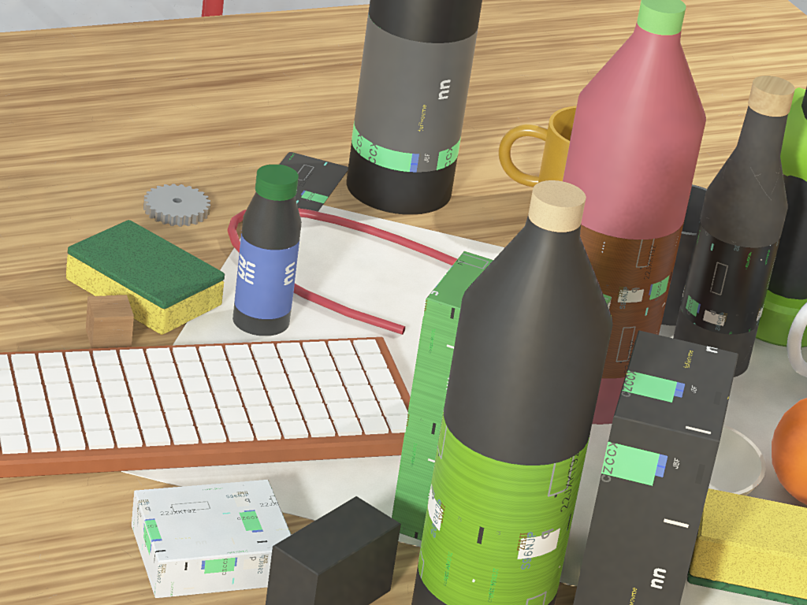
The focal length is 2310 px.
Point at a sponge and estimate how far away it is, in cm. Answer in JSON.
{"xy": [146, 275], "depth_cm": 169.2}
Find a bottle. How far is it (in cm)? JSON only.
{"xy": [268, 254], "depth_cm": 165.9}
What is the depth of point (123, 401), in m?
1.57
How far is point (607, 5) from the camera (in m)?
2.28
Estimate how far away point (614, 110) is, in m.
1.53
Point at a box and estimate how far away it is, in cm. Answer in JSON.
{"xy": [207, 536], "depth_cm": 144.2}
